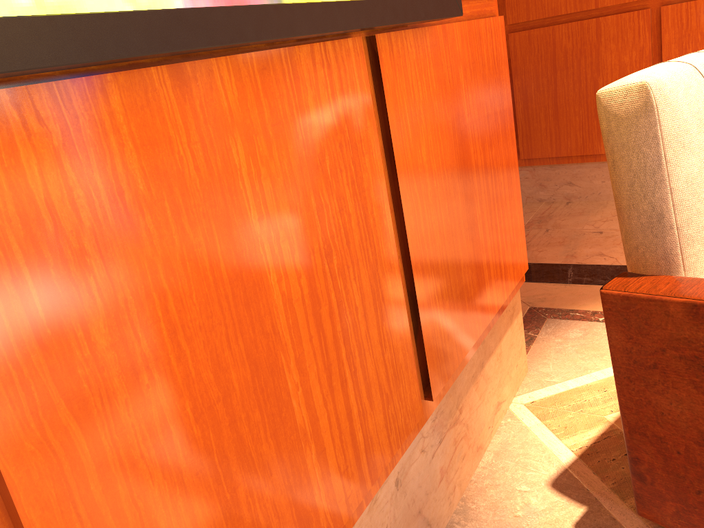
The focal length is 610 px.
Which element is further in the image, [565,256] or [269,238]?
[565,256]

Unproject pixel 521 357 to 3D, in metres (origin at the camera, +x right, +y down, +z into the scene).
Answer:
(0.54, 0.38, 1.96)

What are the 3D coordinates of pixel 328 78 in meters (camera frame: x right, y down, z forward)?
(-0.04, -0.25, 0.95)

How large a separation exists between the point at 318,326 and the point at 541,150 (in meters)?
3.09

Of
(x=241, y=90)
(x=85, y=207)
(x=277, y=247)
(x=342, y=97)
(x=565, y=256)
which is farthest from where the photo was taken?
(x=565, y=256)

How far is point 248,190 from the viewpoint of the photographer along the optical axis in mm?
797

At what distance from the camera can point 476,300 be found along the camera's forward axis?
4.95 ft

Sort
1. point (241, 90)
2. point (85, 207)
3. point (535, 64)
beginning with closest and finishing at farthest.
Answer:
point (85, 207)
point (241, 90)
point (535, 64)

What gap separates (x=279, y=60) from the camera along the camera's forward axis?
0.85m

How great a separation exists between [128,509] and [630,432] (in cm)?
103

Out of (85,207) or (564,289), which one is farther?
(564,289)

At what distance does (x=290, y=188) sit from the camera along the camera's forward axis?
872 mm

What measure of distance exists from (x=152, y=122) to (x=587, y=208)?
3.31m

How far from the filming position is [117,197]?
24.7 inches

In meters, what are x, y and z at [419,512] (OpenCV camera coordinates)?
(0.15, 0.59, 1.32)

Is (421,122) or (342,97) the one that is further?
(421,122)

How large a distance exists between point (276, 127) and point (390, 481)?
76 cm

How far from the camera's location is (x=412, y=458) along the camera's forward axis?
1294mm

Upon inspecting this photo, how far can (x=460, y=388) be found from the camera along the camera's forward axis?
5.00ft

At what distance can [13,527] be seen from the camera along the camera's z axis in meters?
0.56

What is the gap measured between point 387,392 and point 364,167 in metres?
0.41

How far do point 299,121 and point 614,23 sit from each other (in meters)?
2.98

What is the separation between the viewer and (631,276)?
48.6 inches
